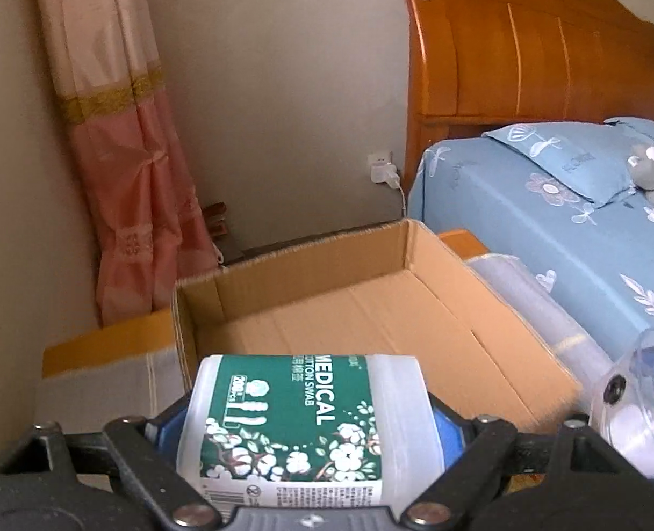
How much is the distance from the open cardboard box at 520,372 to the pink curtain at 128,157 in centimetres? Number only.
78.3
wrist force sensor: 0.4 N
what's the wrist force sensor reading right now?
The wrist force sensor reads 0.4 N.
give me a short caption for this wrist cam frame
Gripper at a tub in a bedroom
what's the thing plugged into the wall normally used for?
Supplying electrical power
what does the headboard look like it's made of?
Varnished wood
